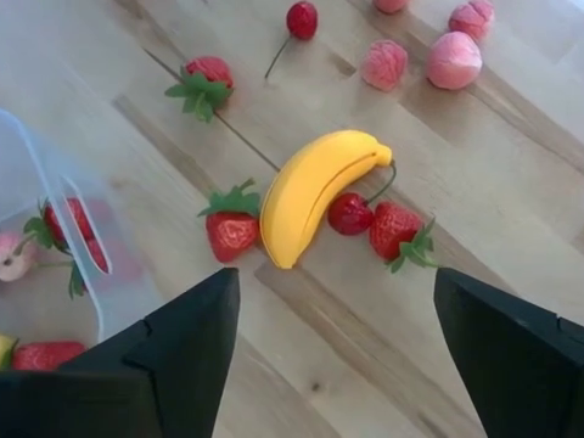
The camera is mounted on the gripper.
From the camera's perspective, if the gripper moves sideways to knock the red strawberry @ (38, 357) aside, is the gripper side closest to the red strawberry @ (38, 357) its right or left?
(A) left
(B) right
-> A
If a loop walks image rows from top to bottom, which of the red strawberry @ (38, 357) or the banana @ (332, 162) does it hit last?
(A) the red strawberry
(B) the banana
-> A
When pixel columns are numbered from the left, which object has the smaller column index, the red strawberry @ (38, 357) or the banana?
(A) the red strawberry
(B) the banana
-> A
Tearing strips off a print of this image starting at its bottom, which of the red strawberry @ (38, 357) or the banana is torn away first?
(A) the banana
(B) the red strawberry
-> B
